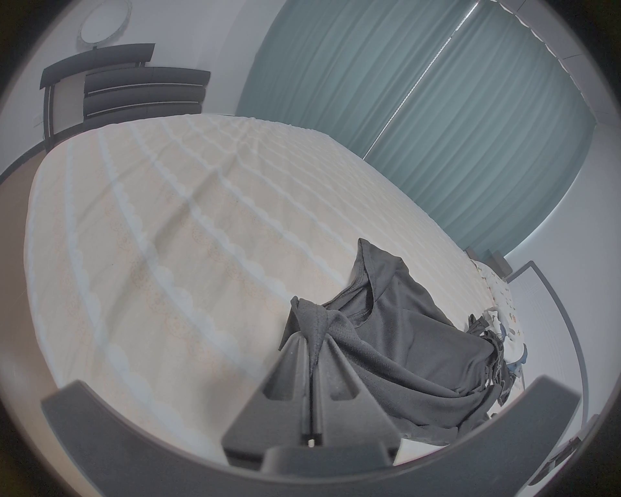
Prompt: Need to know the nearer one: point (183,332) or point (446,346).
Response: point (183,332)

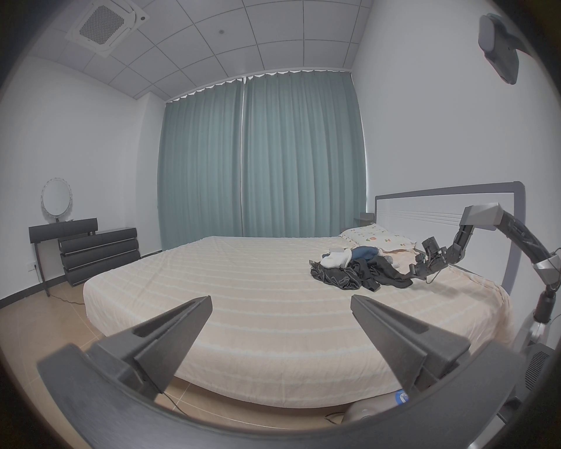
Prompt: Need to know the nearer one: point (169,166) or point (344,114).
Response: point (344,114)

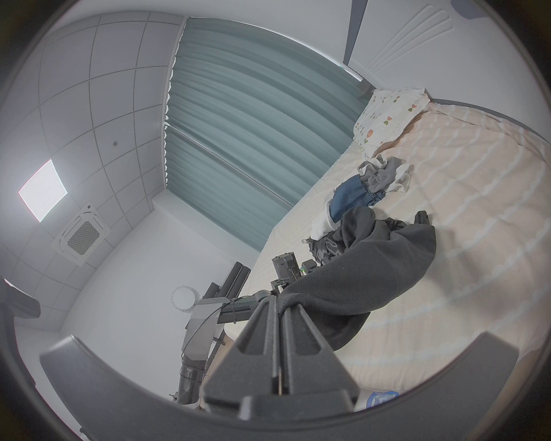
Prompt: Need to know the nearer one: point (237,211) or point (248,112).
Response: point (248,112)

